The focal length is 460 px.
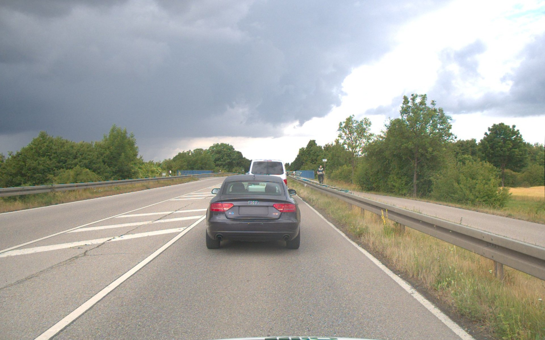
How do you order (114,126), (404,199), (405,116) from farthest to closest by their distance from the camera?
1. (114,126)
2. (405,116)
3. (404,199)

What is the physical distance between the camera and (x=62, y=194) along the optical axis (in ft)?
71.9

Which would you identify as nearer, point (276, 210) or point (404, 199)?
point (276, 210)

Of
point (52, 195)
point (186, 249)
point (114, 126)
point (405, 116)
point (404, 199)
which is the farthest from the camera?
point (114, 126)

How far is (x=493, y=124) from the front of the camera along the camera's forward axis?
67692mm

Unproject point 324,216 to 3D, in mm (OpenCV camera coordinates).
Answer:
(1617, 1584, 15452)

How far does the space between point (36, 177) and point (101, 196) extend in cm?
1492

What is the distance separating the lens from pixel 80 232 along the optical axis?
11.1 m

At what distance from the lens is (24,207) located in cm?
1688

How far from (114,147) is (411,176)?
26.0 meters

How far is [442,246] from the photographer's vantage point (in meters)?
8.70

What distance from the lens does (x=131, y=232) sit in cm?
1107

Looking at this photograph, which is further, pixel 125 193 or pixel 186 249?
pixel 125 193

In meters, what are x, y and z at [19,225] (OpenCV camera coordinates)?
(-6.85, 1.49, 12.21)

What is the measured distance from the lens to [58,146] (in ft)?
124

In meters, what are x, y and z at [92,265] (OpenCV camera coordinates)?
(-2.91, 1.48, 7.21)

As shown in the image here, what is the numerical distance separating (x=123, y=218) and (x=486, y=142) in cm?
6292

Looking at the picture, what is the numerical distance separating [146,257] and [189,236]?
8.67 ft

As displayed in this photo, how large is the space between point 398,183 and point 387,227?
21005 mm

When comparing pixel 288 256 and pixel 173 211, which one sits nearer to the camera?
pixel 288 256

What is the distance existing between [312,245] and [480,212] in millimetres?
10486

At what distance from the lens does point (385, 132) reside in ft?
105

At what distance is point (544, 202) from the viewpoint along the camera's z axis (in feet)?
48.1
